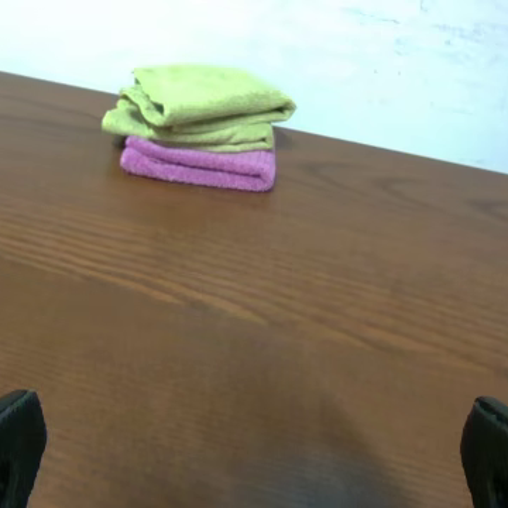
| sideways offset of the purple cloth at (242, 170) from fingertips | 9 millimetres left. |
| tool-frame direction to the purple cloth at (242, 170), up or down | Down. |
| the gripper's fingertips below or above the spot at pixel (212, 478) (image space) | Above. |
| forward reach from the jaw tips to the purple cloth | 374 millimetres. |
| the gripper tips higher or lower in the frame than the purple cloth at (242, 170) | Lower. |
